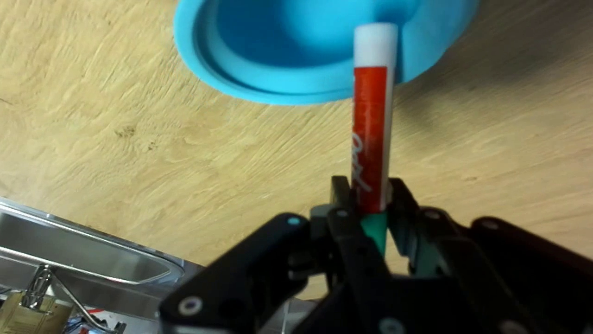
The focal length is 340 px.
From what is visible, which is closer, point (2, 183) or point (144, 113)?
point (144, 113)

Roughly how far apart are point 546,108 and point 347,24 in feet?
0.517

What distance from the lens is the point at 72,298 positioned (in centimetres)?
89.7

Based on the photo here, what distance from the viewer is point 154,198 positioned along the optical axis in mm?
430

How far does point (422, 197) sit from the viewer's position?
0.350 m

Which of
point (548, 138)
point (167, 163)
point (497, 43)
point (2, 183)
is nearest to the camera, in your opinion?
point (497, 43)

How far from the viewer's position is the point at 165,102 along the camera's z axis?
274mm

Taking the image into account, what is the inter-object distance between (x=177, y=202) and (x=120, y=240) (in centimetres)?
26.3

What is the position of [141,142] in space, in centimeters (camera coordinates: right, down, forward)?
(-15.2, -2.3, 32.7)

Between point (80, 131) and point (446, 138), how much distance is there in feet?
1.082

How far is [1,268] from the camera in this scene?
2.819 feet

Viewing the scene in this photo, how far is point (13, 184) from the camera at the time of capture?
446 millimetres

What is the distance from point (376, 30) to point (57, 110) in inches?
11.63

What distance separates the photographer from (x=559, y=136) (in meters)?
0.252

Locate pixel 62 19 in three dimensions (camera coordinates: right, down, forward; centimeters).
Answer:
(-15.3, -9.5, 21.9)

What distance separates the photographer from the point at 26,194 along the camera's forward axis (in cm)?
47.0

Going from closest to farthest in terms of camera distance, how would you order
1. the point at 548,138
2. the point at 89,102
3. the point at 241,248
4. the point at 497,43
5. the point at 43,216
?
the point at 241,248
the point at 497,43
the point at 548,138
the point at 89,102
the point at 43,216

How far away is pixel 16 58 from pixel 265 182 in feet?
0.750

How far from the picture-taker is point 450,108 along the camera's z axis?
0.244 meters

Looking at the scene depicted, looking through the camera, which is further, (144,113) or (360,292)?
(144,113)

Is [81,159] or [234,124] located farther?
[81,159]

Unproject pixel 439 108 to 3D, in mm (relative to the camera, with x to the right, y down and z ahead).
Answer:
(101, -42, 245)

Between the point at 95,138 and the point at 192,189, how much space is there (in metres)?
0.112
